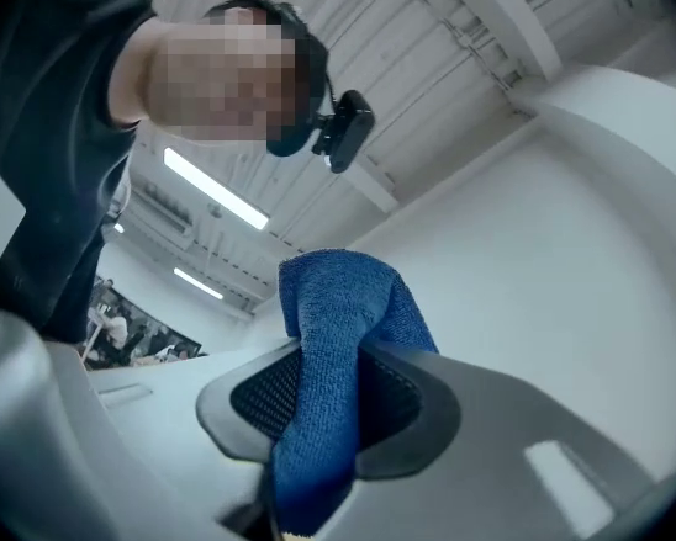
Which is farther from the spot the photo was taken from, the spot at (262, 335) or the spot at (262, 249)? Between the spot at (262, 249) and the spot at (262, 335), the one that lies farther from the camera is the spot at (262, 335).
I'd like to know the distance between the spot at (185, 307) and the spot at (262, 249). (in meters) The spot at (185, 307) and the spot at (262, 249) sit about 2.95 metres from each other.
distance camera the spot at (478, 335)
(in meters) The camera's distance to the spot at (478, 335) comes out to 0.69 metres.
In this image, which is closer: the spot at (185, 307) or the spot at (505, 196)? Of the spot at (505, 196) and the spot at (185, 307), the one nearer the lens is the spot at (505, 196).
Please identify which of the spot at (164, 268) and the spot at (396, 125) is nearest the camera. Between the spot at (164, 268) and the spot at (396, 125), the lens is nearest to the spot at (396, 125).
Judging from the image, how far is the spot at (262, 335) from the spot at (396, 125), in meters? A straight line from the spot at (262, 335) to the spot at (396, 125) would be 3.41 metres long.
